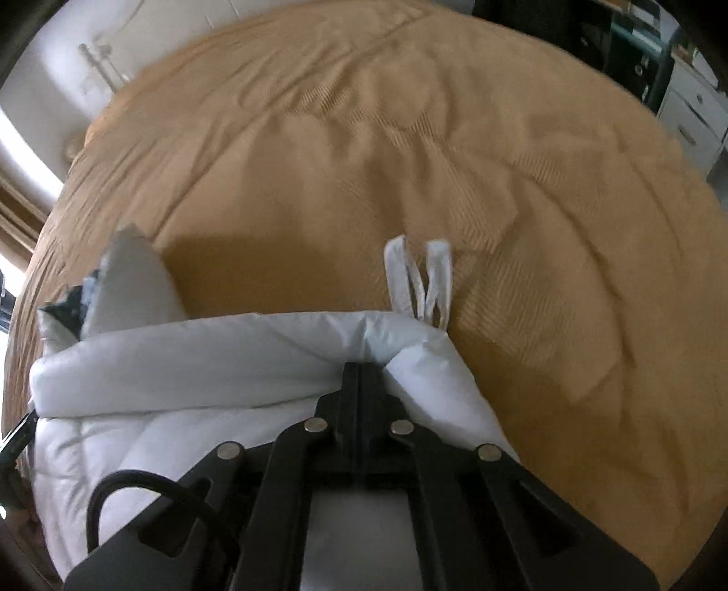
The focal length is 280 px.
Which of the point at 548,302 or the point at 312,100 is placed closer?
the point at 548,302

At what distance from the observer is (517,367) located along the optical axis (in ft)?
0.374

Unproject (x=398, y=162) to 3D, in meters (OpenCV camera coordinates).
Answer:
(0.028, -0.091, 0.168)

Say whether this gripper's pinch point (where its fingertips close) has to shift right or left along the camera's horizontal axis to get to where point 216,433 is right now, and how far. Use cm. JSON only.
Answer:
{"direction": "left", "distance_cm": 6.6}

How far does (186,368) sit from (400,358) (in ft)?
0.309

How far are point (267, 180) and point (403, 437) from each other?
7.41 inches

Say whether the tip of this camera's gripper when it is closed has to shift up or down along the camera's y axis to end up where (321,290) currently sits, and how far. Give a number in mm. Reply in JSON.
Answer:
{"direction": "up", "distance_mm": 41}

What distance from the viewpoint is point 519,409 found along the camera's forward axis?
0.107m

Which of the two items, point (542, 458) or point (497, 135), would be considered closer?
point (542, 458)

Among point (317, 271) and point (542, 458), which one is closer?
point (542, 458)

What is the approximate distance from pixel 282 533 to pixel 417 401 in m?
0.068

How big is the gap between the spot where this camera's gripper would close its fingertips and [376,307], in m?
0.034

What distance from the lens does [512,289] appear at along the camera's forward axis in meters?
0.127

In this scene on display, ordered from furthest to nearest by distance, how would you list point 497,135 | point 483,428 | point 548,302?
1. point 497,135
2. point 548,302
3. point 483,428

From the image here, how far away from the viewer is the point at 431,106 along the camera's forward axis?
0.190 m

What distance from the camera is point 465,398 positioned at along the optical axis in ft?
0.288

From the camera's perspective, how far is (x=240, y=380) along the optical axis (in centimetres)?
11.2

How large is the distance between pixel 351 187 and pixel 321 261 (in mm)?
54

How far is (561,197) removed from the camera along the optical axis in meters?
0.139

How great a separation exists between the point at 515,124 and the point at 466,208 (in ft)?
0.385

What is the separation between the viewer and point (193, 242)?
7.10 inches

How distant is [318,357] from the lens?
11.6 cm

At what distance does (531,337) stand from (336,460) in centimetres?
10.7

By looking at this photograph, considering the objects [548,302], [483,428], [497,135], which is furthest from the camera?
[497,135]

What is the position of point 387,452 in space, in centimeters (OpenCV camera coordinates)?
(0.9, 4.4, 7.1)

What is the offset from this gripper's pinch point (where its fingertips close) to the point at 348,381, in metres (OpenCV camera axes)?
(-0.004, -0.006, -0.028)

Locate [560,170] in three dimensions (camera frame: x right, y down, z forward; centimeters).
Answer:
(14.9, -9.5, 14.7)
